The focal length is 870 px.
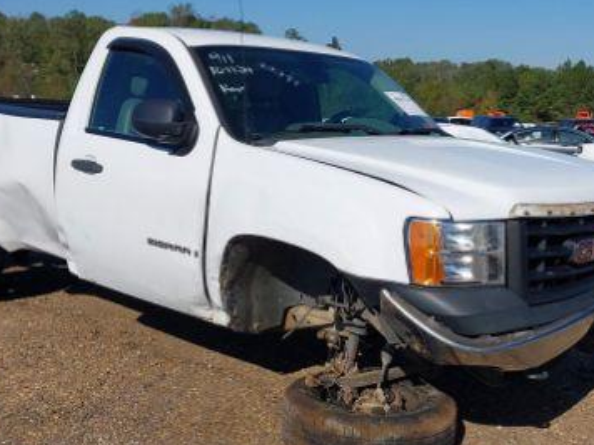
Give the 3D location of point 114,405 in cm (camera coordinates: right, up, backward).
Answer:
(-96, -97, -463)

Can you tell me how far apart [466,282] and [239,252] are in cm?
119

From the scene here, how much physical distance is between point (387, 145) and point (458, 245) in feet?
3.47

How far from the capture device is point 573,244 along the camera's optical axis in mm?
3791

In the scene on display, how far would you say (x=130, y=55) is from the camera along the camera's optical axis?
512cm

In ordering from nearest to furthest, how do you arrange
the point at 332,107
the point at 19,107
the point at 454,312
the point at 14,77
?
the point at 454,312 → the point at 332,107 → the point at 19,107 → the point at 14,77

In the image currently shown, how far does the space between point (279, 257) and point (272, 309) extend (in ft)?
0.96

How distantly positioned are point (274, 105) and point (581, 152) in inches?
658

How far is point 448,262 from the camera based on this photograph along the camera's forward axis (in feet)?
11.3

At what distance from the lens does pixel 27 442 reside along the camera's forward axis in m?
4.17

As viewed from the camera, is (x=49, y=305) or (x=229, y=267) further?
(x=49, y=305)

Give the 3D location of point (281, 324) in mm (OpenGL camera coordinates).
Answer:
(-78, -511, -4351)

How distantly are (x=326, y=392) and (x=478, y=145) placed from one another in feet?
5.41

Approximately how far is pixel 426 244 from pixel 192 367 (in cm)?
224

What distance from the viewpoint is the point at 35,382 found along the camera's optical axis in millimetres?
4967

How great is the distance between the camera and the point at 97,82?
5.21 metres

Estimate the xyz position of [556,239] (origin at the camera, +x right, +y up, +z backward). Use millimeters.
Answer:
(1138, -73, -3741)

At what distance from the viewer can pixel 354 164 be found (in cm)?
388

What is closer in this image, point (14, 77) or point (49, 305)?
point (49, 305)

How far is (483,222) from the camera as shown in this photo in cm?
347

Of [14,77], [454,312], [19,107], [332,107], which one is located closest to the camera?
[454,312]

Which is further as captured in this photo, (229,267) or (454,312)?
(229,267)

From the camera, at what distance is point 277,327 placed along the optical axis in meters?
4.37
